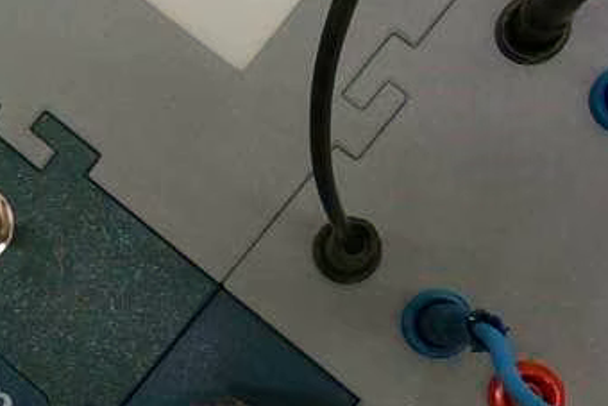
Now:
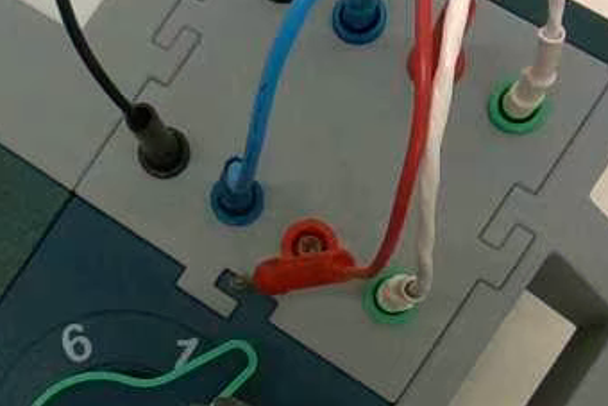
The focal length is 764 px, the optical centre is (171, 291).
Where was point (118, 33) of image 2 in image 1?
[294, 77]
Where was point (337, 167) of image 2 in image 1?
[572, 295]
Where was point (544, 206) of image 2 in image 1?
out of view
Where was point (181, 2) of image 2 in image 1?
[386, 46]
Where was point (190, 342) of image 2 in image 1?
out of view
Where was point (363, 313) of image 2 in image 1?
out of view
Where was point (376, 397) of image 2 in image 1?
out of view
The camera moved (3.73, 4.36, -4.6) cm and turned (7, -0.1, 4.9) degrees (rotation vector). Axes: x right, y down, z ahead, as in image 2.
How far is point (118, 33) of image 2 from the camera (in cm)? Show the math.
In image 1: (294, 77)
Lens distortion: small
Corrected for the turn = (294, 77) rotated by (-7, 0.1, -4.9) degrees = (278, 165)
Shift in x = 278 − 118 = 160 px
Pixels from centre = 278 − 171 = 107 px
Depth = (focal length × move right − pixels from centre × move ahead) / shift = (764 × 3.73 − 107 × (-4.6)) / 160 = (2849.72 − (-492.2)) / 160 = 3341.92 / 160 = 20.9 cm
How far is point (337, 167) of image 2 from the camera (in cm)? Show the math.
In image 1: (572, 295)
Lens distortion: small
Corrected for the turn = (572, 295) rotated by (-7, 0.1, -4.9) degrees = (579, 354)
Shift in x = 579 − 337 = 242 px
Pixels from centre = 579 − 171 = 408 px
Depth = (focal length × move right − pixels from centre × move ahead) / shift = (764 × 3.73 − 408 × (-4.6)) / 242 = (2849.72 − (-1876.8)) / 242 = 4726.52 / 242 = 19.5 cm
